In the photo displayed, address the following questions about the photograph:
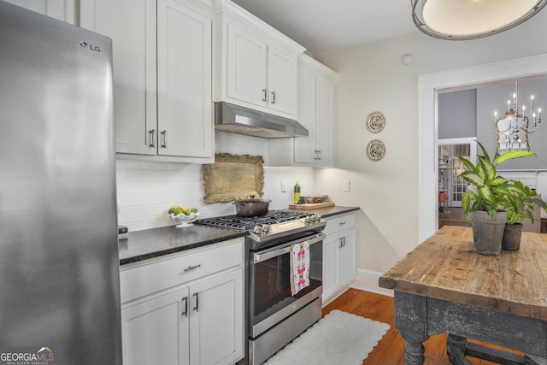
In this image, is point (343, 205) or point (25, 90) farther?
point (343, 205)

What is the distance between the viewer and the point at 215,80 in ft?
7.44

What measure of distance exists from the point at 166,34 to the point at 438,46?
2669 mm

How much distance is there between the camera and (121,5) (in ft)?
5.60

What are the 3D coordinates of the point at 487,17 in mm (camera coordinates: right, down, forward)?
(1005, -774, 1465)

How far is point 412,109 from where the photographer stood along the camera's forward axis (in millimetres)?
3303

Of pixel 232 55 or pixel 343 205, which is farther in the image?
pixel 343 205

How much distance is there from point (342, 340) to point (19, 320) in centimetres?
220

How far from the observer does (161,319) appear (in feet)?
5.23

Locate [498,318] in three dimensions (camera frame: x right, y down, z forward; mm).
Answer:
(777, 469, 1076)

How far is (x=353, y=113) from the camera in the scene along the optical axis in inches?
146

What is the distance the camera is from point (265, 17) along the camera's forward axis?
2.99m

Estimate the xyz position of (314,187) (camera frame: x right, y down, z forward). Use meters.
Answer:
(0.52, 0.07, 4.01)

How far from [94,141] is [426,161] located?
9.96 ft

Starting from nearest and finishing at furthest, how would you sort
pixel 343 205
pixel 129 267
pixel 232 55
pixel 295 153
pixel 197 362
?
pixel 129 267
pixel 197 362
pixel 232 55
pixel 295 153
pixel 343 205

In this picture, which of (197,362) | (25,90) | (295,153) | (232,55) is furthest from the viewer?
(295,153)

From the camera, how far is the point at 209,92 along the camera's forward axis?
222 centimetres

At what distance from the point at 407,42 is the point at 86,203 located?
3421 mm

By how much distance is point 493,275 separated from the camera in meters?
1.25

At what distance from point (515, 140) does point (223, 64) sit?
564 centimetres

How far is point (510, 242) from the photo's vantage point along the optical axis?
5.34ft

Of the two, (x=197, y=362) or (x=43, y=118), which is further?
(x=197, y=362)

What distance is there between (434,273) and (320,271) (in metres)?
1.64
